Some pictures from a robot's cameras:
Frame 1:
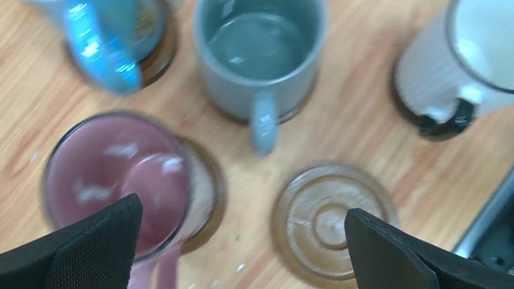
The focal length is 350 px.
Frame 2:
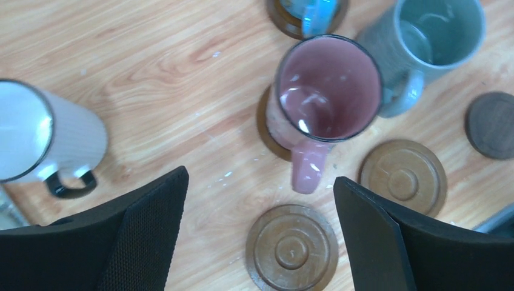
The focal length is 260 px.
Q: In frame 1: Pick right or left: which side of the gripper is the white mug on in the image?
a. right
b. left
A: a. right
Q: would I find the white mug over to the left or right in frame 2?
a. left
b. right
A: a. left
